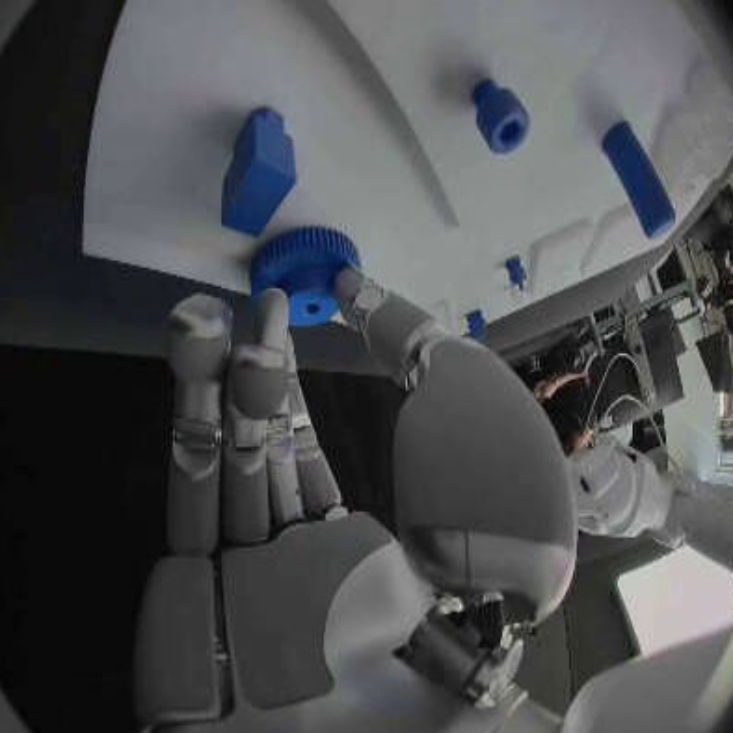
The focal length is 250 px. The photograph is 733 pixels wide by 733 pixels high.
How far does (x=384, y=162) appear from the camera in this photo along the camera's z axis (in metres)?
0.084

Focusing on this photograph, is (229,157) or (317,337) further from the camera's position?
(317,337)

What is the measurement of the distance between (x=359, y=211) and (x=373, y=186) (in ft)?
0.042

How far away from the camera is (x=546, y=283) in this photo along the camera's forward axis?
8.99 inches

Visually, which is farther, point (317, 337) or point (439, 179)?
point (317, 337)

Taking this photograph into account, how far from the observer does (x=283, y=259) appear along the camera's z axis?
0.101 m

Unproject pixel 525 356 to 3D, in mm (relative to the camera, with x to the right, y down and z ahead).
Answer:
(1089, -59, 1529)

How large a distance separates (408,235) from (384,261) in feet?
0.074

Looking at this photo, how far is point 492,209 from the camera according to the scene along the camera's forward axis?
0.359ft

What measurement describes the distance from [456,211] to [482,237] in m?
0.048

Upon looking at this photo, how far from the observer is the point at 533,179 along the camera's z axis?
0.091 m

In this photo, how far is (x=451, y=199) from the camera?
9.5 centimetres

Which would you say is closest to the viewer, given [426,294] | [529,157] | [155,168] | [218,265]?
[155,168]

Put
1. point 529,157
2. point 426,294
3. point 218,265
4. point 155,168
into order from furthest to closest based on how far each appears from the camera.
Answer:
point 426,294 → point 218,265 → point 529,157 → point 155,168

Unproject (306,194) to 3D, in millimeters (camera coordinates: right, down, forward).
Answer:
(-23, -55, 88)

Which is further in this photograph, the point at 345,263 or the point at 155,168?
the point at 345,263

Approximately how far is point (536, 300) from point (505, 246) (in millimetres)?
179

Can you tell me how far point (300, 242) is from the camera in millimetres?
102

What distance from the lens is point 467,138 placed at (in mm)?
68

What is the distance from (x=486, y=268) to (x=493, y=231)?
52 mm

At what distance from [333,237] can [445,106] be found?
0.216 feet

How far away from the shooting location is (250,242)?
0.102 metres

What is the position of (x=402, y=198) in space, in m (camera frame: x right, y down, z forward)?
(0.017, -0.060, 0.102)
